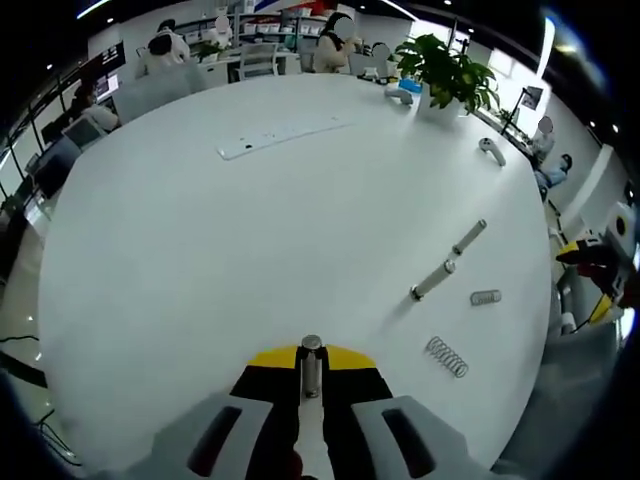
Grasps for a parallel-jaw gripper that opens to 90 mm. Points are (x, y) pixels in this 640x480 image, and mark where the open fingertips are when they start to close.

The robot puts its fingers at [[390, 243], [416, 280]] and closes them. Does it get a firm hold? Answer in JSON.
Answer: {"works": false, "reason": "finger_hits_object"}

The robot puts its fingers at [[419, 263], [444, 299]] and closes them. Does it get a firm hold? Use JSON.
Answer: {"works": true}

